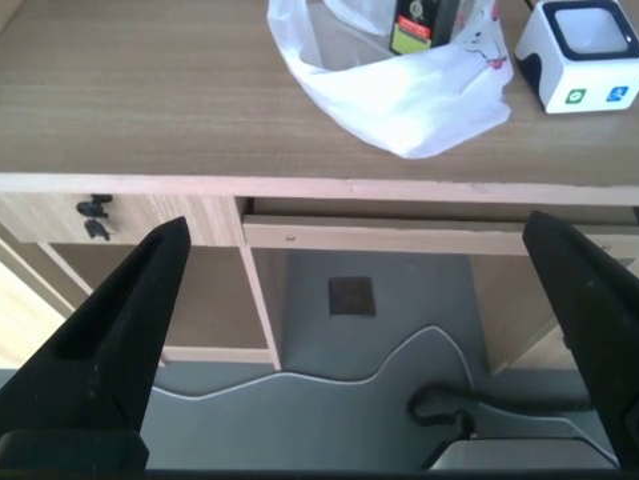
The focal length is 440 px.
Is the bag at pixel (401, 74) nearer to the camera than the spot at pixel (565, 256), or the other way round?
spot at pixel (565, 256)
Is the spot at pixel (421, 324) nearer to the camera than the spot at pixel (551, 170), or the other way round?
spot at pixel (551, 170)
Is the spot at pixel (463, 276) nearer to the camera than the spot at pixel (3, 158), or the other way round?
spot at pixel (3, 158)
depth of the spot at pixel (318, 383)
In cm, please. Just the number.
100.8
Camera distance of the spot at pixel (450, 356)? In cm, please. Just the number.
105.1
